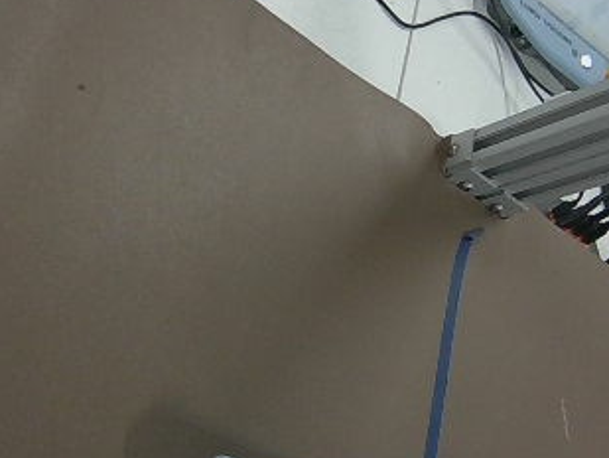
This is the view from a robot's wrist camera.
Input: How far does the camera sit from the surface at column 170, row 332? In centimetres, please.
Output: 45.3 cm.
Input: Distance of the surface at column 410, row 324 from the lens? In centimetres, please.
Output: Estimated at 56.6 cm.
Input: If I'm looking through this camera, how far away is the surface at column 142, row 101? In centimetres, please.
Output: Roughly 47.3 cm.
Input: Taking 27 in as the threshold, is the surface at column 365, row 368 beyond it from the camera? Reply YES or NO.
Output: NO
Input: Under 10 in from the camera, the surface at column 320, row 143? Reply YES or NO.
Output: NO
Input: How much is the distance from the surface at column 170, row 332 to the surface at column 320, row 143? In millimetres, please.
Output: approx 160 mm
